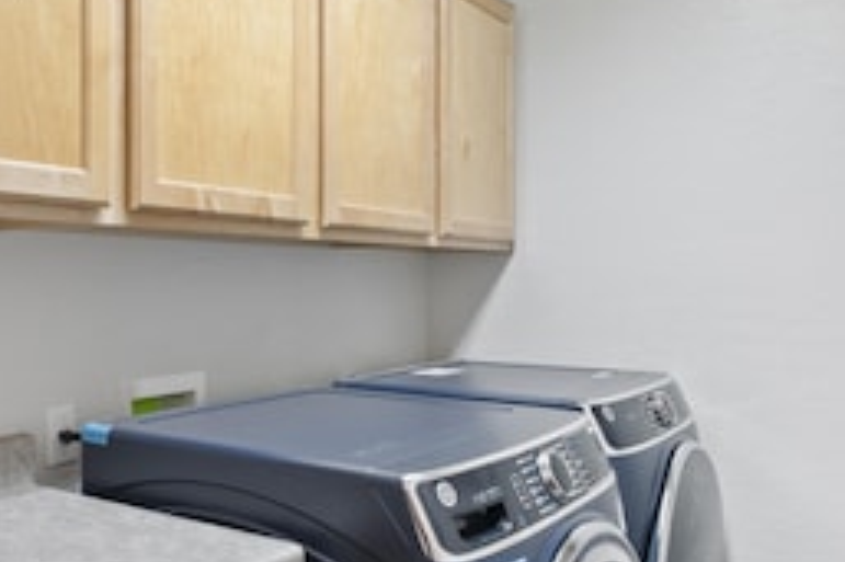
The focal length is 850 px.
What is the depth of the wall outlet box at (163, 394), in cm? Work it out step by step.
Edges: (129, 399), (207, 389)
Physical size ≈ 17.7 cm
Size in the image = √((207 − 129)² + (399 − 389)²) = 79 px
Distance = focal length × physical size ÷ size in the image = 850 × 17.7 ÷ 79 = 190.4 cm
